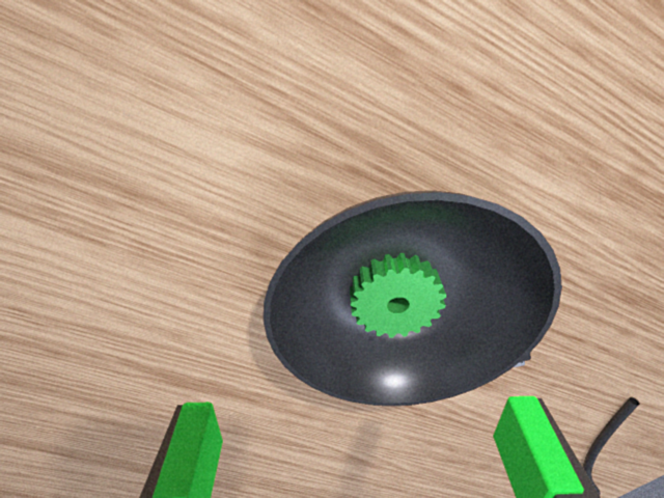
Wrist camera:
Prompt: Looking at this photo, is the spot at (x=369, y=350) or the gear at (x=394, y=284) farther from where the picture was taken? Use a full sentence.
Response: Comparing how far the spot at (x=369, y=350) and the gear at (x=394, y=284) are from the camera, the farther is the spot at (x=369, y=350).

Prompt: Find the real distance, not the image one, between the bowl at (x=474, y=324) and the gear at (x=394, y=284). Use a full sentence.
Response: The bowl at (x=474, y=324) and the gear at (x=394, y=284) are 5.6 cm apart.

Prompt: Between the spot at (x=418, y=33) and the spot at (x=175, y=269), what's the distance? Use a full sentence.
Response: The actual distance between the spot at (x=418, y=33) and the spot at (x=175, y=269) is close to 15.2 cm.

Prompt: Which is farther out, the bowl at (x=474, y=324) or the spot at (x=391, y=47)? Use a full sentence.
Response: Checking the bowl at (x=474, y=324) against the spot at (x=391, y=47), the farther from the camera turns out to be the bowl at (x=474, y=324).

Prompt: Straight-line distance, the spot at (x=85, y=422) to the spot at (x=391, y=47)? Use a full sentence.
Response: The distance of the spot at (x=85, y=422) from the spot at (x=391, y=47) is about 30.8 cm.

